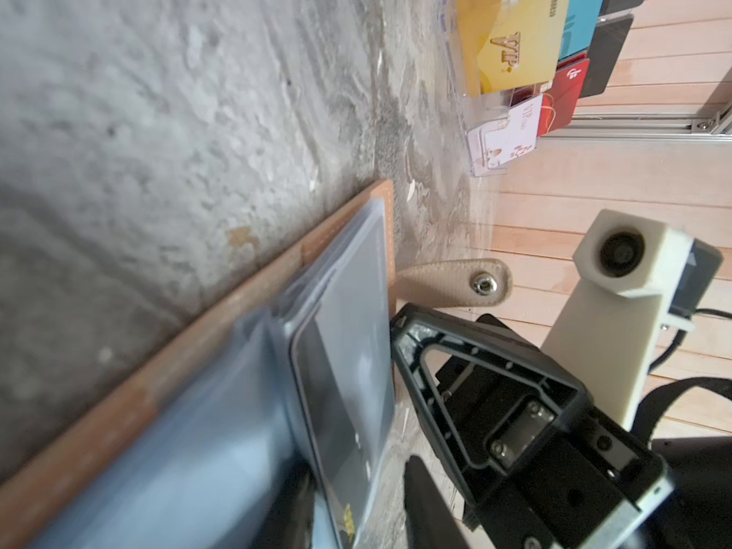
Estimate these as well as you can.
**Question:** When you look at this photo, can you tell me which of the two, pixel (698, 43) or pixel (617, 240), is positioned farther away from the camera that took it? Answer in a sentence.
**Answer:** Between pixel (698, 43) and pixel (617, 240), the greater distance from the camera belongs to pixel (698, 43).

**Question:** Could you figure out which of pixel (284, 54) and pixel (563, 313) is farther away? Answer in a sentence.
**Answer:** In this photo, of pixel (284, 54) and pixel (563, 313), the more distant one is pixel (563, 313).

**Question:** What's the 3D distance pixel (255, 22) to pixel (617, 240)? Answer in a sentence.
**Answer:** The vector from pixel (255, 22) to pixel (617, 240) has a length of 16.8 cm.

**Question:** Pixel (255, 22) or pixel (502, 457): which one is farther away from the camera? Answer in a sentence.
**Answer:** Between pixel (255, 22) and pixel (502, 457), the greater distance from the camera belongs to pixel (502, 457).

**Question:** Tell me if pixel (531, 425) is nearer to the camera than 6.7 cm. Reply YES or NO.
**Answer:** NO

